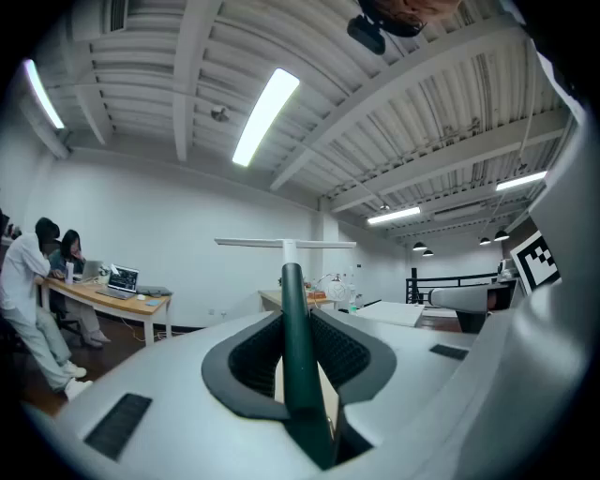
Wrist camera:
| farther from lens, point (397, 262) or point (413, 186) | point (397, 262) |
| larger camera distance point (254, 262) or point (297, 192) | point (297, 192) |
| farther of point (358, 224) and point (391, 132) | point (358, 224) |
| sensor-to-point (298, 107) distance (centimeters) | 138 |
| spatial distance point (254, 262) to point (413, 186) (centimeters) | 376 |
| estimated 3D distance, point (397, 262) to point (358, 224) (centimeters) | 329 |
